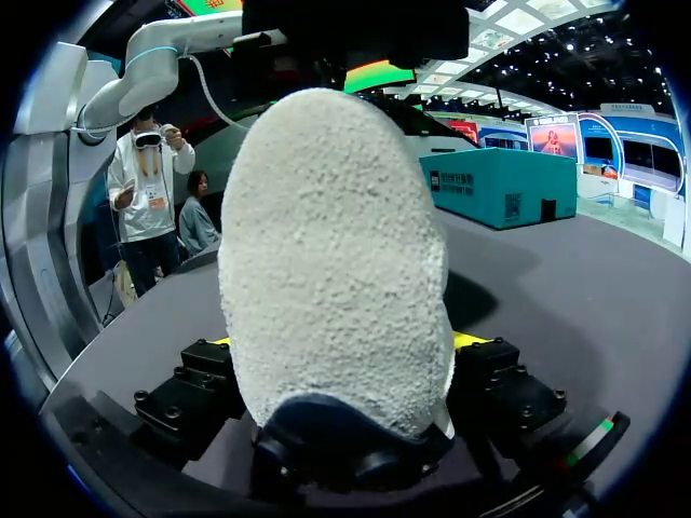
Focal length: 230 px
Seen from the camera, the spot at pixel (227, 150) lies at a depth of 224.6 cm.
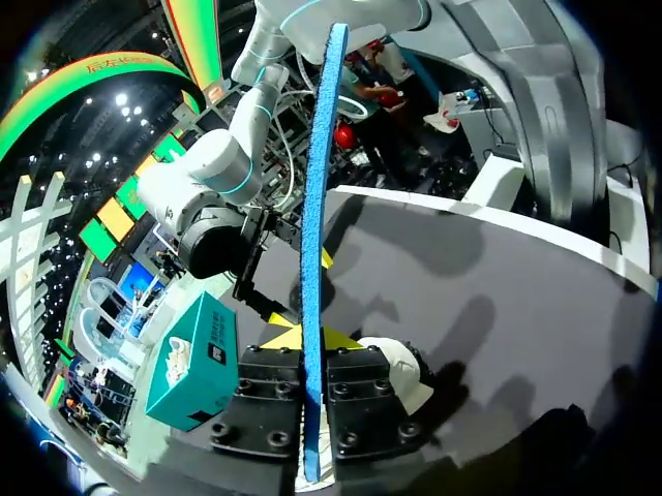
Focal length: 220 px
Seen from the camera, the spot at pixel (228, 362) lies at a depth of 45.6 cm.
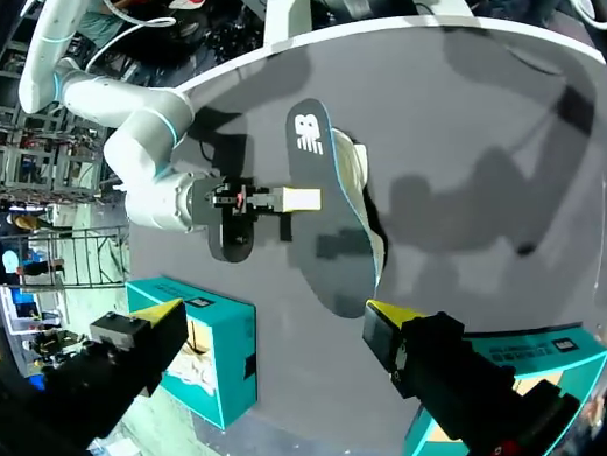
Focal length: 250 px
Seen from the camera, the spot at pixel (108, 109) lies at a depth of 30.8 cm.
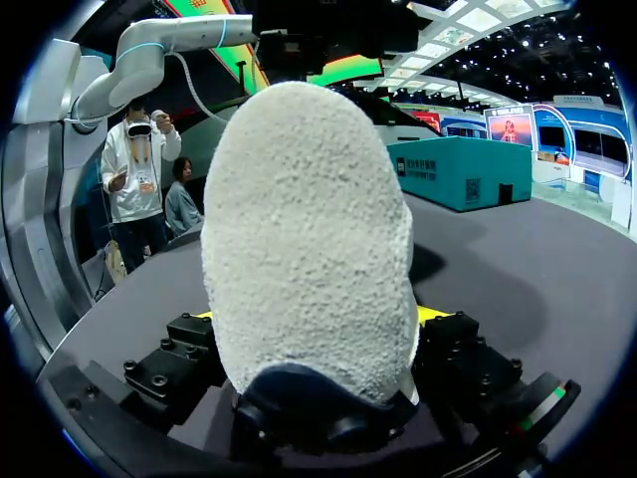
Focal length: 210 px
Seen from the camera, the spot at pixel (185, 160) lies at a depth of 172.9 cm.
